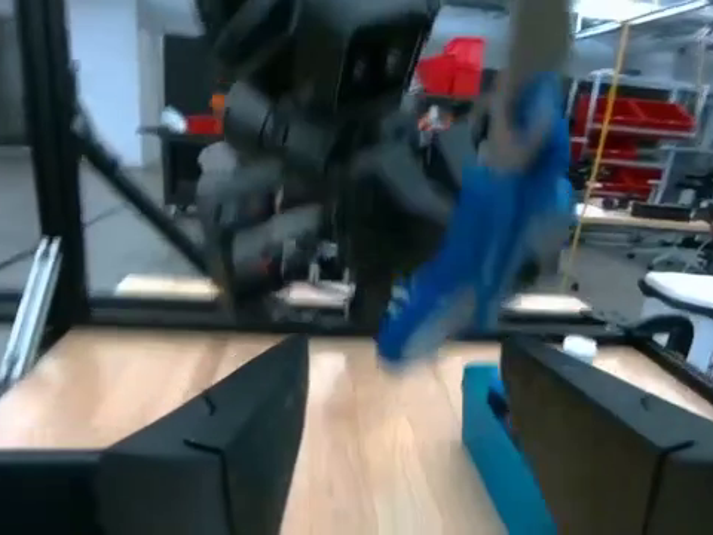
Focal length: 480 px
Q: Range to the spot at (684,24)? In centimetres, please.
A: Approximately 395.3 cm.
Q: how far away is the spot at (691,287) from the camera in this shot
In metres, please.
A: Approximately 1.789 m.
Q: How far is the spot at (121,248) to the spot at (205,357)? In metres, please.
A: Approximately 2.900 m.
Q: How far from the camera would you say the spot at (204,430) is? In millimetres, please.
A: Approximately 63 mm.
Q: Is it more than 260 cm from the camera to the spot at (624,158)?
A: Yes.
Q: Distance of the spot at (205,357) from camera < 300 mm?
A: No.
